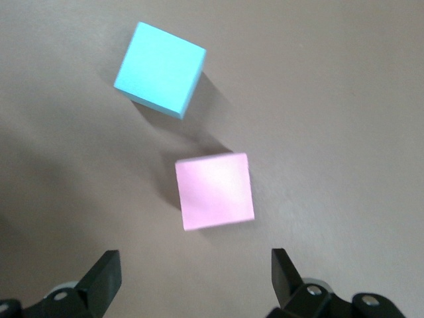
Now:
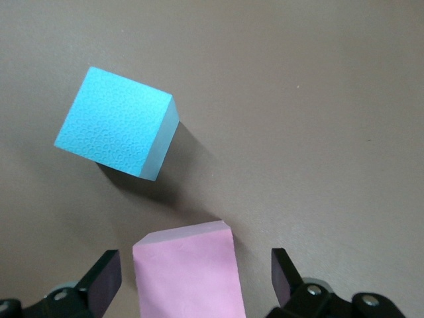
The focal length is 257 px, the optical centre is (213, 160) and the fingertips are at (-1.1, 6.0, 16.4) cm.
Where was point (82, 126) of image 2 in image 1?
[135, 72]
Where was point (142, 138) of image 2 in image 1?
[181, 85]
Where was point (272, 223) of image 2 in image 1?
[272, 156]
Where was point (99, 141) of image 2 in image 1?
[149, 85]
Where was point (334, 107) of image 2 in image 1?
[329, 64]
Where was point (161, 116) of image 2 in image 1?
[196, 67]
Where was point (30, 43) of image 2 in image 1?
out of view
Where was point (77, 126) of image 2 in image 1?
[131, 72]
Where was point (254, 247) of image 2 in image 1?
[256, 173]
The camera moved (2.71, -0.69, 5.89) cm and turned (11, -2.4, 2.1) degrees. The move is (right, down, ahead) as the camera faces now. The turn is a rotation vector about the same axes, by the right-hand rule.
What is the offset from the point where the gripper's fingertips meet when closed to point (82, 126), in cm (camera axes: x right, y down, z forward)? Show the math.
Match in image 1: (135, 72)
Lens distortion: small
With the camera's turn undone = (135, 72) rotated by (-11, 2.4, -2.1) degrees = (148, 128)
Shift in x = 148 − 82 = 66 px
Pixels from centre = 148 − 213 = -65 px
Depth = (focal length × move right − pixels from centre × move ahead) ÷ shift = (257 × 2.71 − (-65) × 5.89) ÷ 66 = (696.47 − (-382.85)) ÷ 66 = 1079.32 ÷ 66 = 16.4 cm
Right of the camera = (x − centre x) × depth ÷ focal length = (82 − 213) × 16.4 ÷ 257 = -8.4 cm
Down from the camera = (y − centre y) × depth ÷ focal length = (126 − 160) × 16.4 ÷ 257 = -2.2 cm
Offset = (right, down, depth) − fingertips = (-8.4, -2.2, 16.4) − (-1.1, 6.0, 16.4) = (-7.3, -8.2, 0.0) cm
Is that point where the fingertips would close? no
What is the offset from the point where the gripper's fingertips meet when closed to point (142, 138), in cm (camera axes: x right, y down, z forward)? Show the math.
Match in image 1: (181, 85)
Lens distortion: small
With the camera's turn undone = (181, 85) rotated by (-11, 2.4, -2.1) degrees = (191, 137)
Shift in x = 191 − 142 = 49 px
Pixels from centre = 191 − 213 = -22 px
Depth = (focal length × move right − pixels from centre × move ahead) ÷ shift = (257 × 2.71 − (-22) × 5.89) ÷ 49 = (696.47 − (-129.58)) ÷ 49 = 826.05 ÷ 49 = 16.9 cm
Right of the camera = (x − centre x) × depth ÷ focal length = (142 − 213) × 16.9 ÷ 257 = -4.7 cm
Down from the camera = (y − centre y) × depth ÷ focal length = (138 − 160) × 16.9 ÷ 257 = -1.4 cm
Offset = (right, down, depth) − fingertips = (-4.7, -1.4, 16.9) − (-1.1, 6.0, 16.4) = (-3.6, -7.4, 0.5) cm
Is that point where the fingertips would close? no
